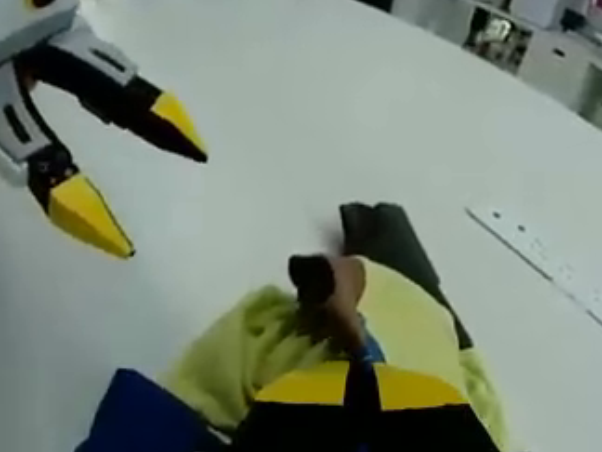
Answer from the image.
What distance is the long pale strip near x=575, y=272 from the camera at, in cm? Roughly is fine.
Maybe 36 centimeters.
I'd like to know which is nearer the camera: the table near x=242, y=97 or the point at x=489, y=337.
I'd say the point at x=489, y=337.
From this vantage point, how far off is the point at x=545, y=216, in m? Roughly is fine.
The camera is 0.43 meters from the point at x=545, y=216.
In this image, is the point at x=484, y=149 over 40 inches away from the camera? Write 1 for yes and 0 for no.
0
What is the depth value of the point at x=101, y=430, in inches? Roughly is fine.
Roughly 7 inches from the viewpoint.
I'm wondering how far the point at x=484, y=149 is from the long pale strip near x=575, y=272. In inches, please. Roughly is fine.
I get 10 inches.
